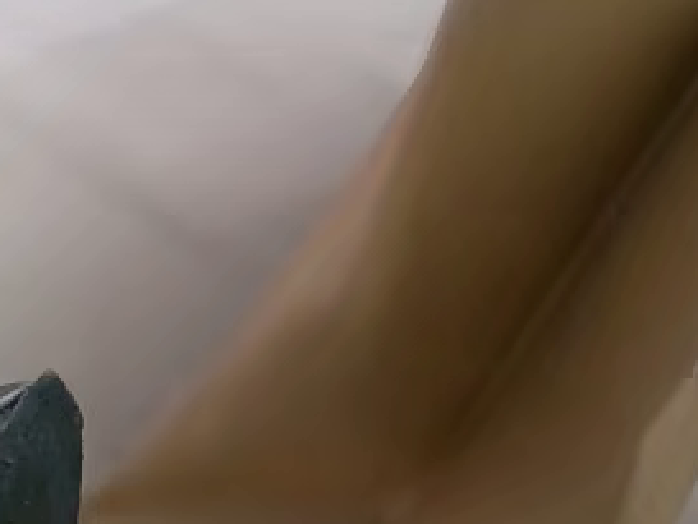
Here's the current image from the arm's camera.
Prompt: Now find how far pixel x=200, y=57 is from pixel x=42, y=502.
a. 159 millimeters b. 259 millimeters
Response: b

Prompt: Checking: how far is pixel x=200, y=57 from my camera right now?
a. 327 millimeters b. 84 millimeters c. 166 millimeters
Response: a

Prompt: Is it pixel x=42, y=502 or pixel x=31, y=49 that's closer to the camera?
a. pixel x=42, y=502 b. pixel x=31, y=49
Response: a

Prompt: How far off is pixel x=162, y=52 from whoever took this picture?
a. 321 millimeters b. 174 millimeters
Response: a

Prompt: Measure pixel x=31, y=49 to pixel x=162, y=52, straight line.
a. 42 millimeters b. 24 millimeters
Response: a

